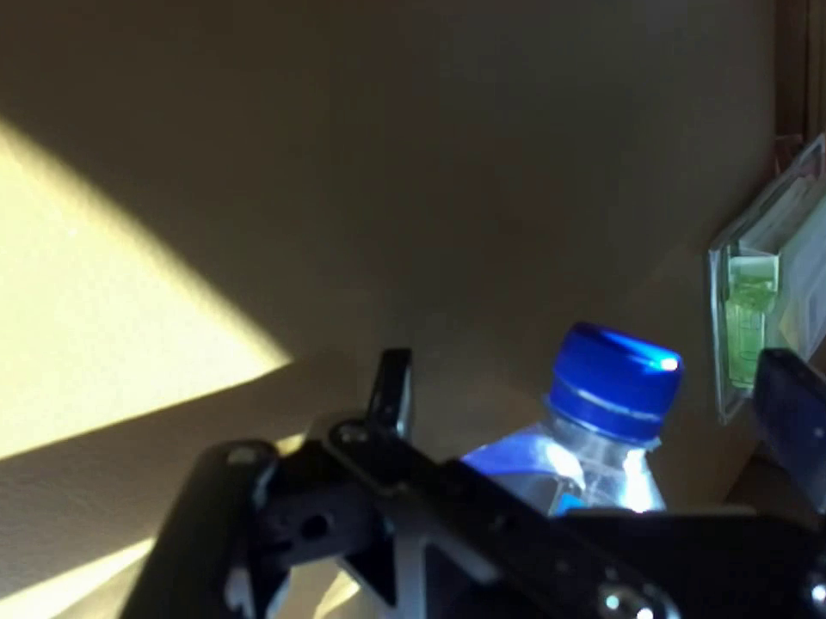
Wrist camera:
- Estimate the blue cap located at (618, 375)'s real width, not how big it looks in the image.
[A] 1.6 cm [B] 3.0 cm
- [B] 3.0 cm
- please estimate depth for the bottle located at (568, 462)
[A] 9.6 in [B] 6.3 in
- [B] 6.3 in
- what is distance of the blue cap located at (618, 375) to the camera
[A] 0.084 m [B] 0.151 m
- [B] 0.151 m
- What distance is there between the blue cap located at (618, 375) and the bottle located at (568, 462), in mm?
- 27 mm.
